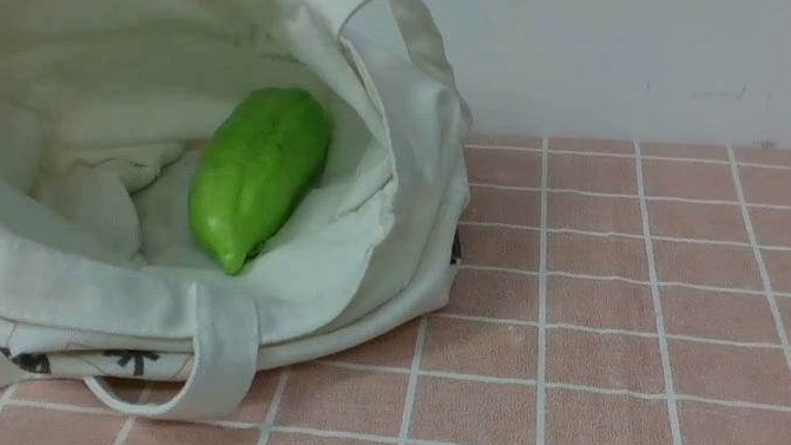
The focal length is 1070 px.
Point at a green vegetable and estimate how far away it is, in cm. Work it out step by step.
Location: (268, 149)
Opposite edges: (210, 142), (297, 203)
Apparent size = √((297 - 210)² + (203 - 142)²) = 106 px
Real size ≈ 4.1 cm
Depth = focal length × real size / apparent size = 1070 × 4.1 / 106 = 41.4 cm
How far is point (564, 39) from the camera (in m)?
0.53
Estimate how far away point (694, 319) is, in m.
0.41
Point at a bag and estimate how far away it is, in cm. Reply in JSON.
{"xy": [48, 45], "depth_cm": 39.7}
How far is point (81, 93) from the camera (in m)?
0.42
